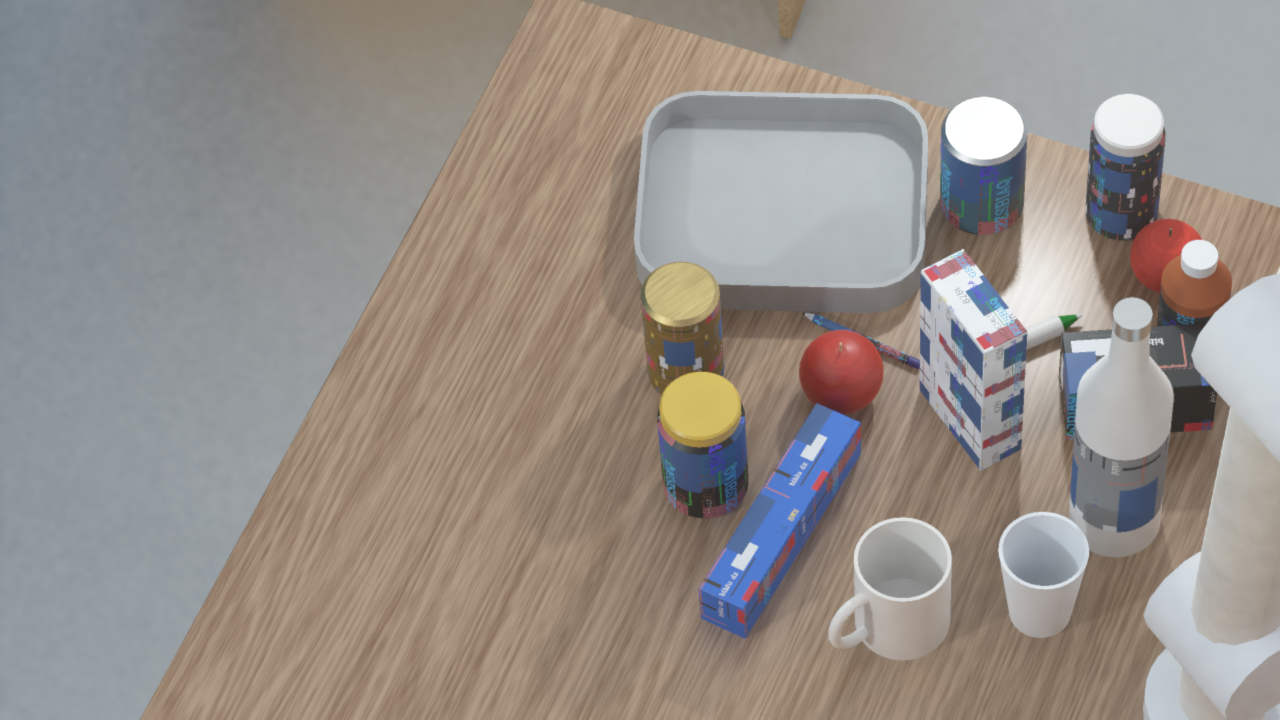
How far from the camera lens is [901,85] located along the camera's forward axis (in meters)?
4.559

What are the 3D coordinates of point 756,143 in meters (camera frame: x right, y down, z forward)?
(0.104, -0.193, 3.502)

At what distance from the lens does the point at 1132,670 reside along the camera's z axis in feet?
10.461

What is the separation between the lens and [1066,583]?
3.125 meters

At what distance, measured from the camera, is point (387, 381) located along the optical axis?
3385 mm

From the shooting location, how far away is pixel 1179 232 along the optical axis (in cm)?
335.6

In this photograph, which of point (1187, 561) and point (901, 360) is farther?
point (901, 360)

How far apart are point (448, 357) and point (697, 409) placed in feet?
0.953

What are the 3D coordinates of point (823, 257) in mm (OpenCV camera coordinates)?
(160, -90, 3429)

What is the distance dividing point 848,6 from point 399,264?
51.36 inches

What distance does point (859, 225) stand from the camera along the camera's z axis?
3.446 meters

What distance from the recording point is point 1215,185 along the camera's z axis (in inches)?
175.42

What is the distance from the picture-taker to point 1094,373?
3.094 meters

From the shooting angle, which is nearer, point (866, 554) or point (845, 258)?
point (866, 554)

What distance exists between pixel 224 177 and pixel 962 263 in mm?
1532

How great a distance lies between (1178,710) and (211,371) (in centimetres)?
157.6

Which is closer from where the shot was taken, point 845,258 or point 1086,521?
point 1086,521
